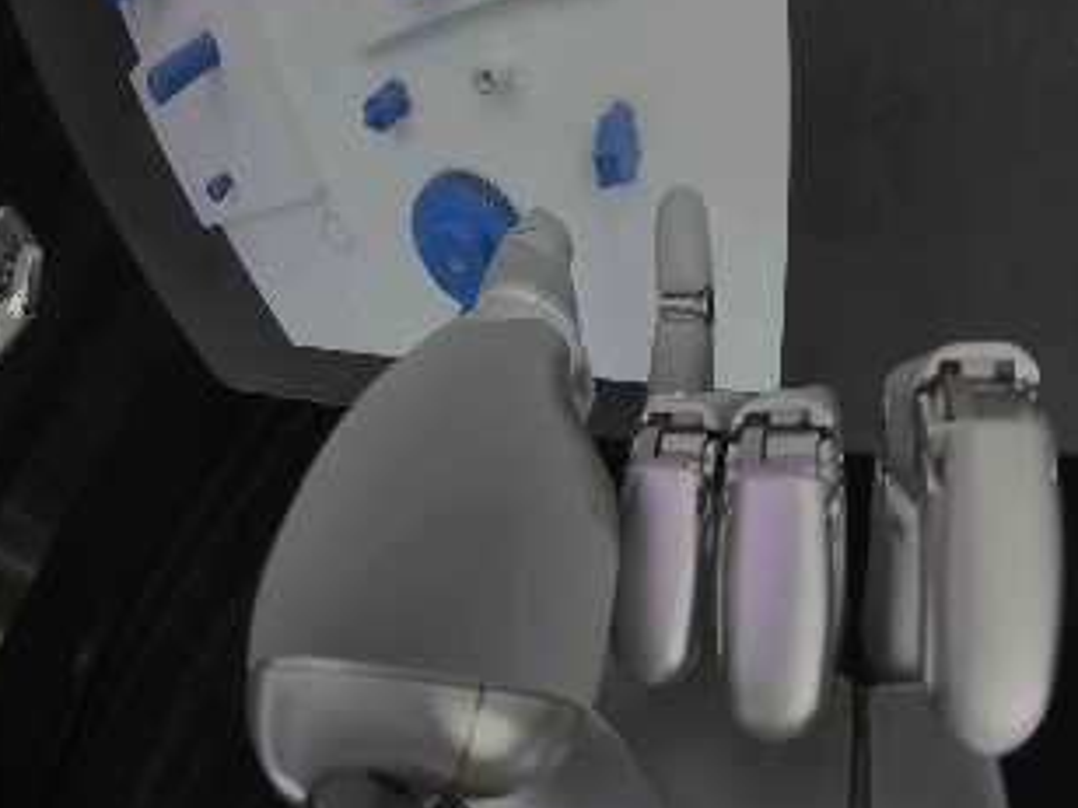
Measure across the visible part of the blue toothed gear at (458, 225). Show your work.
Physical size ≈ 4.5 cm
Edge pixels: (431, 277), (482, 181)
Size in pixels = √((482 − 431)² + (277 − 181)²) = 109 px
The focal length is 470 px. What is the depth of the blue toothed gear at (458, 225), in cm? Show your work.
Depth = focal length × physical size / size in pixels = 470 × 4.5 / 109 = 19.4 cm
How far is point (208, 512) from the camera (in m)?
0.844
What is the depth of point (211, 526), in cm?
81.6
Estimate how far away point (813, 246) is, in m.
0.175
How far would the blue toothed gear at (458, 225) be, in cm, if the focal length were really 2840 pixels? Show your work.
Depth = focal length × physical size / size in pixels = 2840 × 4.5 / 109 = 117.2 cm
